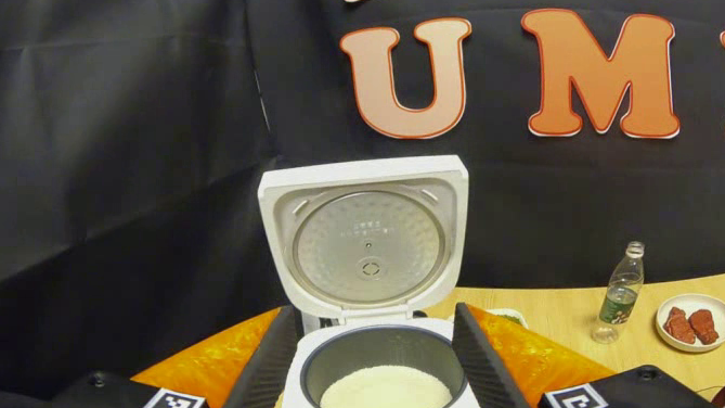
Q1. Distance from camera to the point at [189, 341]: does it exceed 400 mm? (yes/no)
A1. Yes

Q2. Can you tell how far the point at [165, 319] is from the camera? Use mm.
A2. About 668 mm

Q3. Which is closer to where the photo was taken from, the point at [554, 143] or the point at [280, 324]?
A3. The point at [280, 324]

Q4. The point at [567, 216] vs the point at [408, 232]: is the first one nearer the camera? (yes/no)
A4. No

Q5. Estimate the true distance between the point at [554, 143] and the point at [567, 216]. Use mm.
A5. About 189 mm

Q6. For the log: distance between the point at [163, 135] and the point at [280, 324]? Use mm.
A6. About 694 mm

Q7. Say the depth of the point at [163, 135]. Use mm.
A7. About 651 mm

